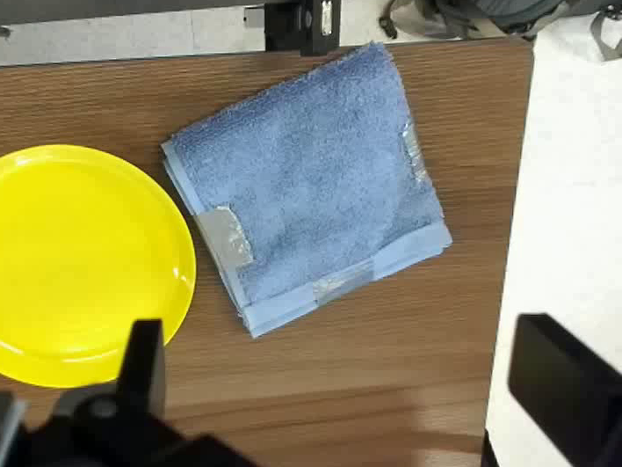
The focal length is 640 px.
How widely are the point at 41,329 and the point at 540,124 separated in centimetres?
112.8

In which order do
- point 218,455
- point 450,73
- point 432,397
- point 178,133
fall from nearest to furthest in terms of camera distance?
1. point 218,455
2. point 178,133
3. point 450,73
4. point 432,397

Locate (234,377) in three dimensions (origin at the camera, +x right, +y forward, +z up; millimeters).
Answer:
(-64, 527, -120)

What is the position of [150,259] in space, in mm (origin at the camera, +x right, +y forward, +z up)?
(-118, 463, -19)

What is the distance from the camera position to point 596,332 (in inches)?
61.19

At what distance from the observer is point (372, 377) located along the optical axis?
56.2 centimetres

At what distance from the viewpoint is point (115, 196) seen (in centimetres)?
44.1

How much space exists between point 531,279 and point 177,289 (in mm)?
1136

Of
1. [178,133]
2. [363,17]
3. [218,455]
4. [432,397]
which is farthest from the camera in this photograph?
[363,17]

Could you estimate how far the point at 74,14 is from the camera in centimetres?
39.0

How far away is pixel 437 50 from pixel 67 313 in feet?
1.073

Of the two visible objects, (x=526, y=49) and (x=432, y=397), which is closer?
(x=526, y=49)

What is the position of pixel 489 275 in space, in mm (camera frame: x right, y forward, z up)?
(146, 554, -36)

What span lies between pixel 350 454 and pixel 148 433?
51.3cm

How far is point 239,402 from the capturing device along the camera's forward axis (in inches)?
21.12

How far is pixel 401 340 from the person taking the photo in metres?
0.556

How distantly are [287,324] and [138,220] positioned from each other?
15.2cm

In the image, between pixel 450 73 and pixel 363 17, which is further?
pixel 363 17

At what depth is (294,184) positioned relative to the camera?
45.3 centimetres

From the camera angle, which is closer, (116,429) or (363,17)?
(116,429)

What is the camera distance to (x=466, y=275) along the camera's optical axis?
548 mm

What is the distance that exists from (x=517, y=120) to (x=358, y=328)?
20.1cm

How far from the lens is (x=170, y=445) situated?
0.098m
